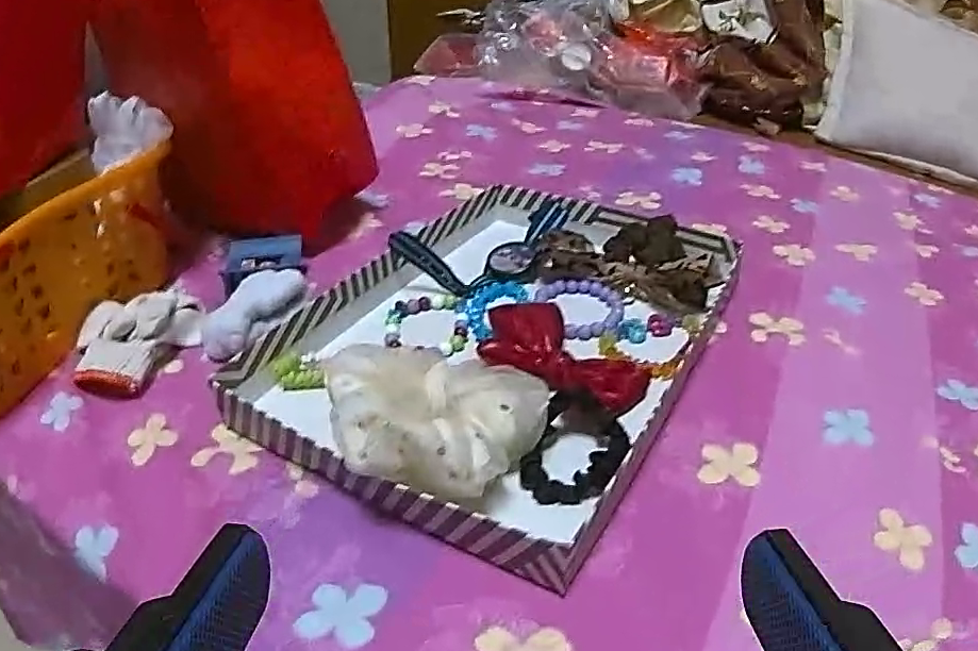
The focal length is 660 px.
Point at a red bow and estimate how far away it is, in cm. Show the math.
Location: (528, 333)
Opposite edges: (487, 318), (647, 386)
Size in pixels = √((647 - 487)² + (386 - 318)²) = 174 px
Real size ≈ 11.0 cm
Depth = focal length × real size / size in pixels = 660 × 11.0 / 174 = 41.7 cm
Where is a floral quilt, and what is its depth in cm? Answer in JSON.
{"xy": [954, 371], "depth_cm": 41.6}
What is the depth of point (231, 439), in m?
0.365
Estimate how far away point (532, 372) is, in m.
0.382
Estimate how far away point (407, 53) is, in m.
1.494
